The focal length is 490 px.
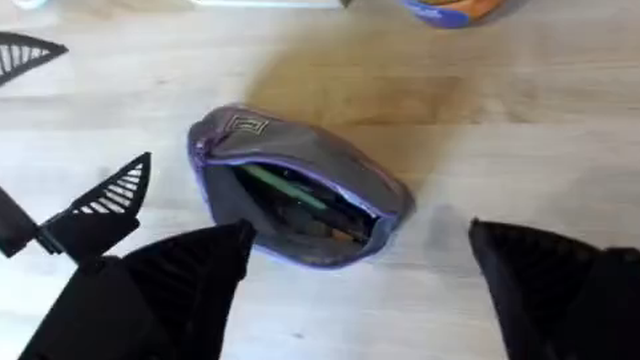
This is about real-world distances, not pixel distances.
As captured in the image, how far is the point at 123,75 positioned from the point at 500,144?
0.45m

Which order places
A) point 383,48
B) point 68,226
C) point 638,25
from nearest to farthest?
1. point 68,226
2. point 638,25
3. point 383,48

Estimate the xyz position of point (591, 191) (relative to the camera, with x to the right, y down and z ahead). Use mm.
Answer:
(226, 10, 390)

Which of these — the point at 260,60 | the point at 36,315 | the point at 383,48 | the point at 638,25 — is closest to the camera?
the point at 638,25

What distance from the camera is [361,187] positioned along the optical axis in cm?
39.5

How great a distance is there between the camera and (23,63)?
374 mm

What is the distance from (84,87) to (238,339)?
370 millimetres

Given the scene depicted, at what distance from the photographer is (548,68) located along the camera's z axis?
0.41 metres

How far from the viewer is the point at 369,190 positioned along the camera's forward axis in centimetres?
39.9

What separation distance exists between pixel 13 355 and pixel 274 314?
380mm

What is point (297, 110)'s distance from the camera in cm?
50.8

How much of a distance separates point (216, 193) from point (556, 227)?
0.969 ft

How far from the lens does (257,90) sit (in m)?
0.53

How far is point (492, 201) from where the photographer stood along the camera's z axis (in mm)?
422

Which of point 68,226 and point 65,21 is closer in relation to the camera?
point 68,226

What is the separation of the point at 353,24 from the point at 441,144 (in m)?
0.15

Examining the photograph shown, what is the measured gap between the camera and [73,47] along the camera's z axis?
645 millimetres

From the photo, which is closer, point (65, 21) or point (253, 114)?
point (253, 114)

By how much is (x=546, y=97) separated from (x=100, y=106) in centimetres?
50.8

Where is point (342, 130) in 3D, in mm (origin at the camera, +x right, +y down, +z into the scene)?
(23, -49, 486)

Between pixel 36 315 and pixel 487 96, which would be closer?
pixel 487 96

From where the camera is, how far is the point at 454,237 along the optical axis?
0.43 metres

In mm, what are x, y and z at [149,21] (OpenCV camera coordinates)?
(-201, -188, 600)
